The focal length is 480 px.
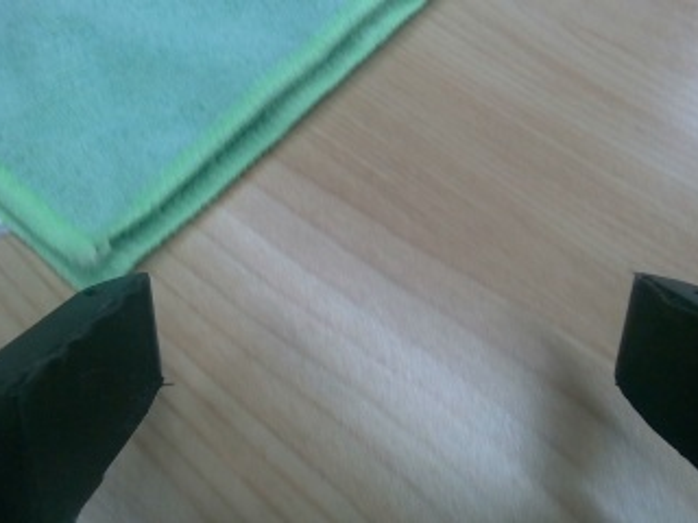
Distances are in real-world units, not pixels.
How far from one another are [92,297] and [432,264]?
77 millimetres

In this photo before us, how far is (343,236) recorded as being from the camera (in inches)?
4.86

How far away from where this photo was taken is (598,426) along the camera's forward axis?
0.10m

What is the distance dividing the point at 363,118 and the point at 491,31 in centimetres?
5.8

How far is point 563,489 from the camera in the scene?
0.10 metres

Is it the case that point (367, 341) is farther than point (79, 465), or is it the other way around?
point (367, 341)

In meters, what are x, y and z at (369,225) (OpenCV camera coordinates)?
(0.005, -0.009, 0.125)

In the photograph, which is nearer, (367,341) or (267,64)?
(367,341)

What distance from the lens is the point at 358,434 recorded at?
0.335 ft

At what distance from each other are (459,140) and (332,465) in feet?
0.31

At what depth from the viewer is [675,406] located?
0.07 metres

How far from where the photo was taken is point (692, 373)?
71 millimetres

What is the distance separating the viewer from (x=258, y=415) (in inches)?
4.09

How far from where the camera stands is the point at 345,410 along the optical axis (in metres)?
0.10

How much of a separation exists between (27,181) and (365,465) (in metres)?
0.11

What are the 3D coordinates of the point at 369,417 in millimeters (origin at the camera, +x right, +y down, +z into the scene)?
(5, 34, 104)

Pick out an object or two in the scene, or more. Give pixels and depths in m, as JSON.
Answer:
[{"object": "cloth", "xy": [134, 99], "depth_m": 0.139}]

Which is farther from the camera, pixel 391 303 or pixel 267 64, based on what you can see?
pixel 267 64
